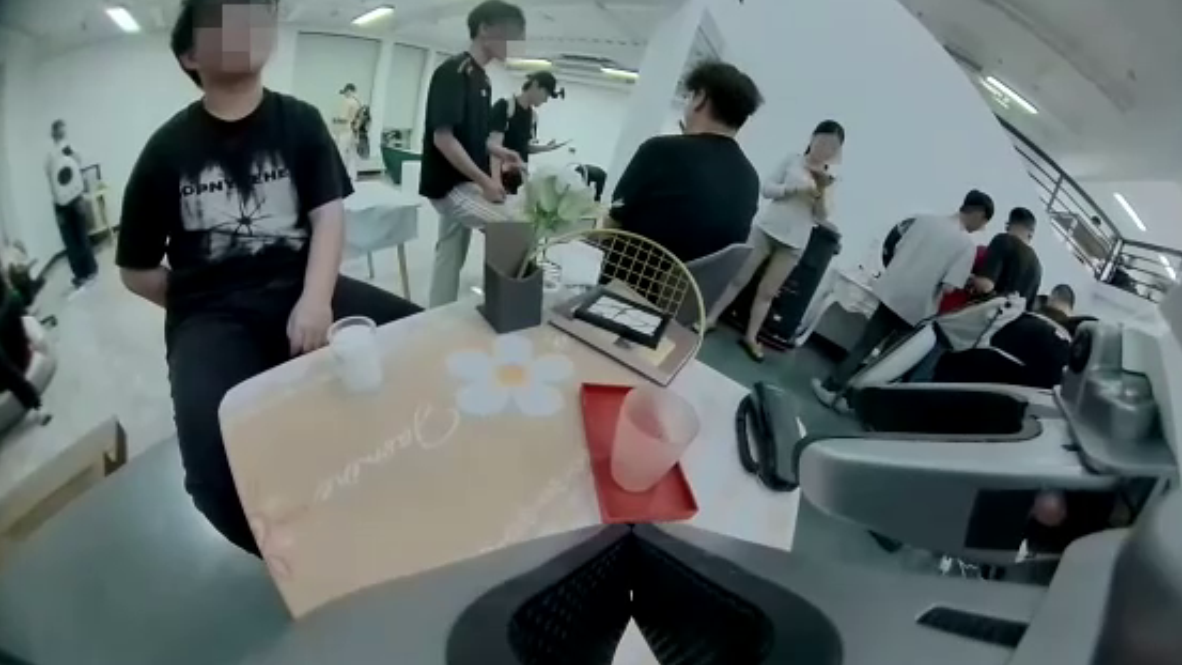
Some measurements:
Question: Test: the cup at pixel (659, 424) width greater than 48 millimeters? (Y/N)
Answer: Y

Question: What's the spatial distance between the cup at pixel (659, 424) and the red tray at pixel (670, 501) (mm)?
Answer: about 86 millimeters

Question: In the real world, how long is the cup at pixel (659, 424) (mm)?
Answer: about 108 millimeters

